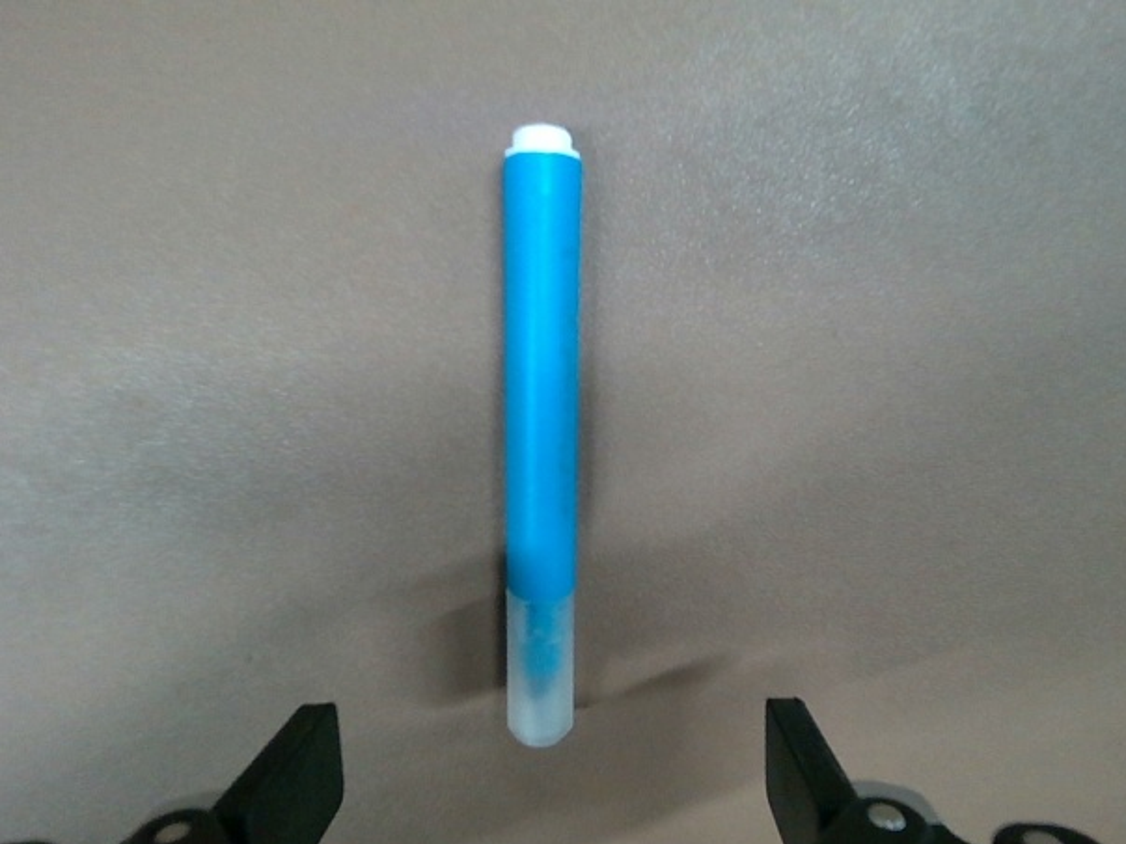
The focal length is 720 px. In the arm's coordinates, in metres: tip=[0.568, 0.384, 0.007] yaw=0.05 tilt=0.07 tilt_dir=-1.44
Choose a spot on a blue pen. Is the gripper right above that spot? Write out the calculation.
Blue pen: pixel (541, 159)
Where the gripper would land: (553, 712)
Offset right in the picture ~ 0.001 m
Offset up in the picture ~ 0.118 m
Picture right, in the arm's axes = (cos(yaw), sin(yaw)) = (cos(0.05), sin(0.05)) = (0.999, 0.050)
Picture up, in the arm's axes = (-sin(yaw), cos(yaw)) = (-0.050, 0.999)
Move = offset right * picture right + offset up * picture up = 0.001 * (0.999, 0.050) + 0.118 * (-0.050, 0.999) = (-0.005, 0.118) m
Goal = tip + move = (0.568, 0.384) + (-0.005, 0.118) = (0.563, 0.502) m
Length of the move = sqrt((-0.005)**2 + 0.118**2) = 0.118 m
Lined up (within 0.02 m)? 0.118 >= 0.02, so no
